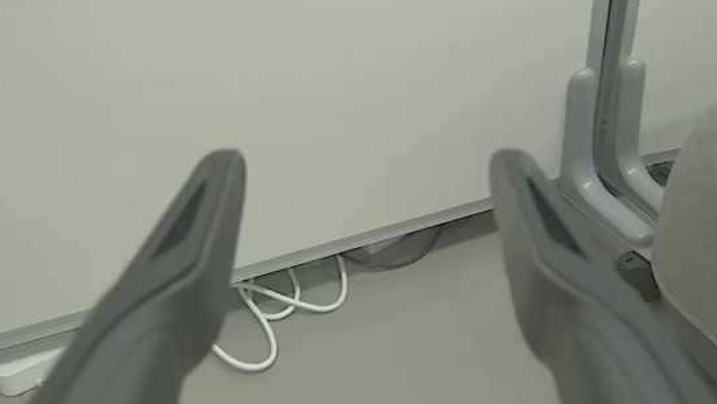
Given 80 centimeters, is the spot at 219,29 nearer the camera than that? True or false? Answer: true
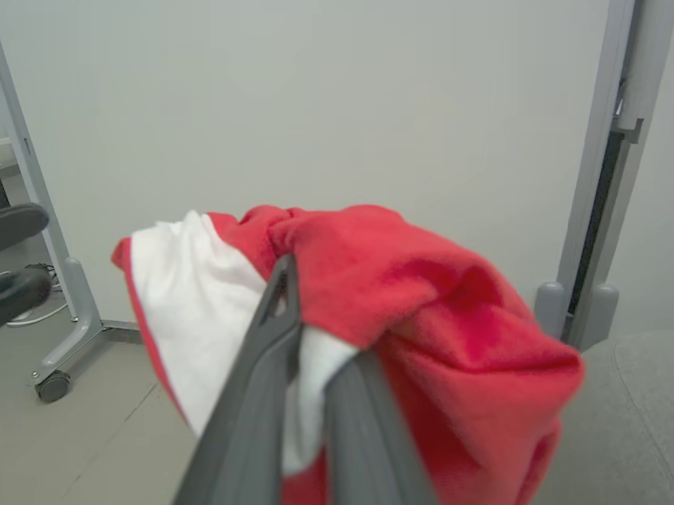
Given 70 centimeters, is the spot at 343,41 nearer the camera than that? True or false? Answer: true
